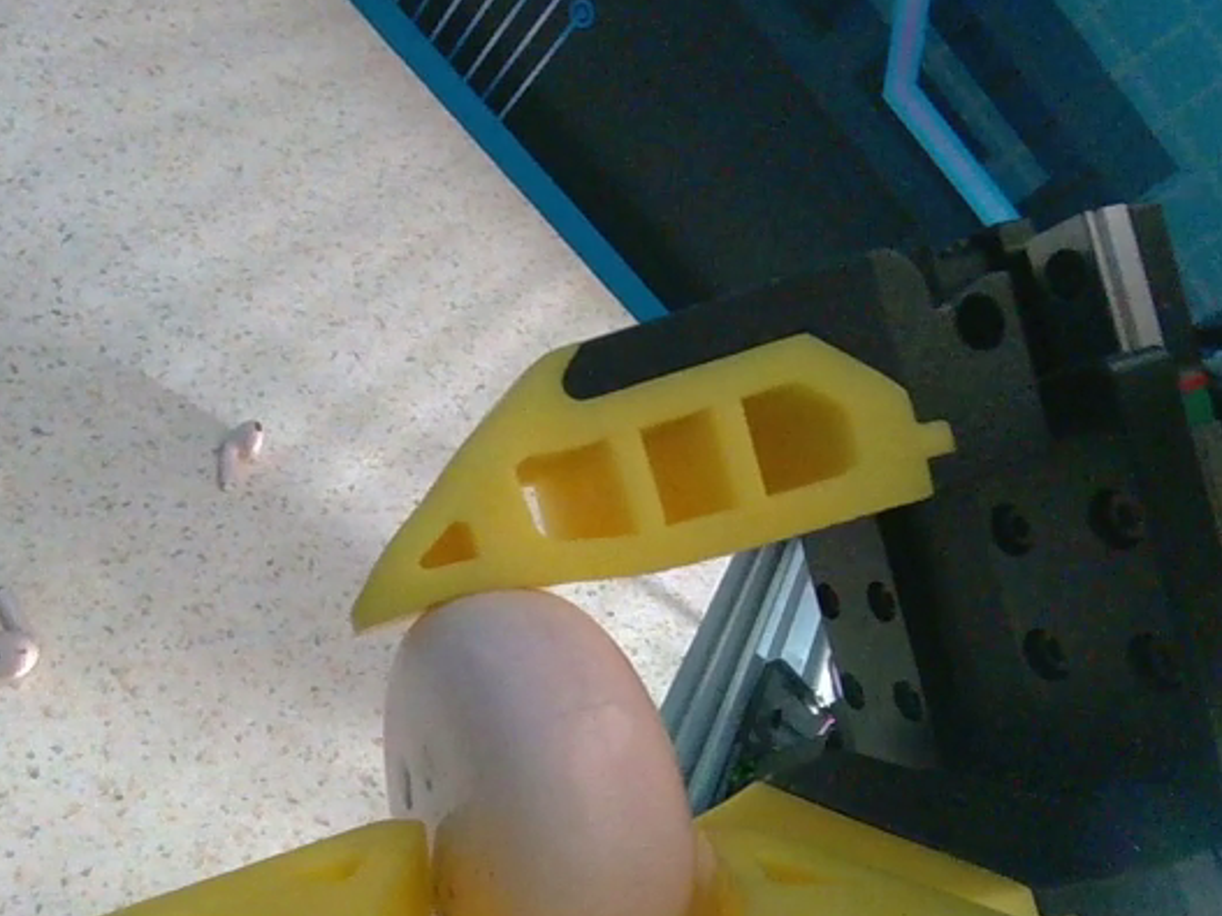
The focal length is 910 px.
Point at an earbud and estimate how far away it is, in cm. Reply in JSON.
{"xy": [10, 652], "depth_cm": 29.3}
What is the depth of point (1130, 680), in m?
0.099
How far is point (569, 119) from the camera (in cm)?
64.7
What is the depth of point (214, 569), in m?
0.361
